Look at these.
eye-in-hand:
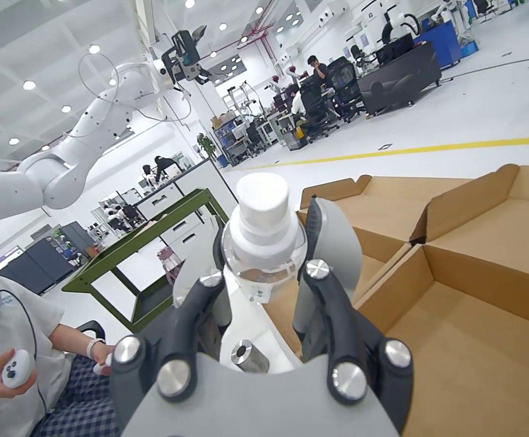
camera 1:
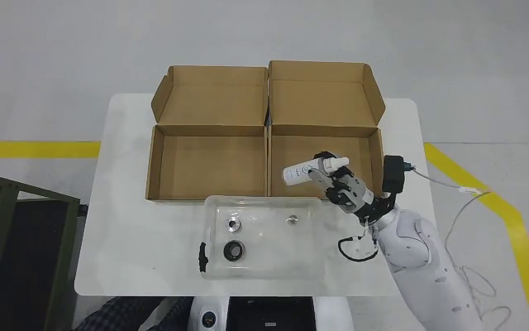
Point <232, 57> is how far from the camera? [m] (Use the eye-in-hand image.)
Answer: 7.17 m.
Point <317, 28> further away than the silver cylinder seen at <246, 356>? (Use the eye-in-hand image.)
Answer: Yes.
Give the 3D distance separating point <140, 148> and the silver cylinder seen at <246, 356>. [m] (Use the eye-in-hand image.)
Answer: 7.60 m.
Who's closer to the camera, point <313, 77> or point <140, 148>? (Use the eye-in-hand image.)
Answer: Point <313, 77>.
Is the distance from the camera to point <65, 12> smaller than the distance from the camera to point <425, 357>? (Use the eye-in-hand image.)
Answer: No.
